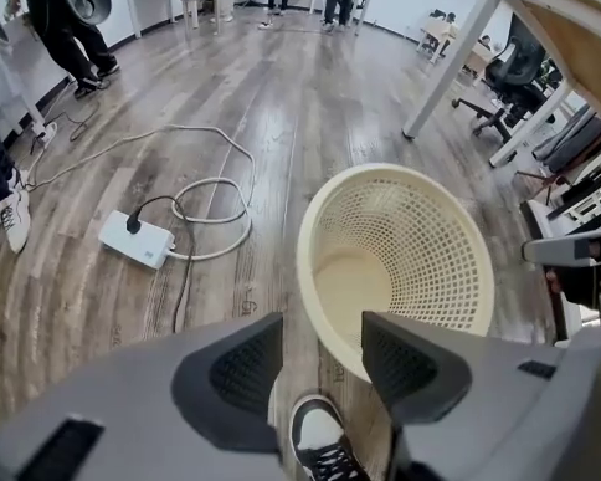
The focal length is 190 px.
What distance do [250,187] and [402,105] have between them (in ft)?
3.30

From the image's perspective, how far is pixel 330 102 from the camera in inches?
27.85

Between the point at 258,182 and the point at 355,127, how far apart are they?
0.47 m

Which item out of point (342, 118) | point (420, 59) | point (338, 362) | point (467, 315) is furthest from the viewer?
point (420, 59)

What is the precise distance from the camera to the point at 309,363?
35.4cm

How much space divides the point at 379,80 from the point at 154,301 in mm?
1580

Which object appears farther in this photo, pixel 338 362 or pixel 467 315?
pixel 338 362

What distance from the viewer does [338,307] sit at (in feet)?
1.27

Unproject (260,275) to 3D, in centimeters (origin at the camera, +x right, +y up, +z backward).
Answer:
(-8.9, -7.7, -41.2)

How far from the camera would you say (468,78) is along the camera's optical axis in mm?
1888

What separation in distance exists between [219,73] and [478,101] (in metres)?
2.88

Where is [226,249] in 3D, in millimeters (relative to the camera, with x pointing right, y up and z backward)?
(-170, -21, -424)

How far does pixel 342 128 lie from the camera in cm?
63.6

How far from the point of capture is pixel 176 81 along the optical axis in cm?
69.3

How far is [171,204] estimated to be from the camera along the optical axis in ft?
1.47

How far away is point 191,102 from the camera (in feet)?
2.04

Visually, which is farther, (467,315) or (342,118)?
(342,118)

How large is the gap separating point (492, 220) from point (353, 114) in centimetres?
77.2

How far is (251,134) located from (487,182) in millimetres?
1135

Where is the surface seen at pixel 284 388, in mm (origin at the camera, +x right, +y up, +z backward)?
(-37, -298, -332)

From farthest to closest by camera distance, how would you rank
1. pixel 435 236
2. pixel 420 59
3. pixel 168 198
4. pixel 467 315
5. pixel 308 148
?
1. pixel 420 59
2. pixel 308 148
3. pixel 168 198
4. pixel 435 236
5. pixel 467 315

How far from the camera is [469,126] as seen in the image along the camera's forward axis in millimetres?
917

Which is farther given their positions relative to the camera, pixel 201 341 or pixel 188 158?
pixel 188 158
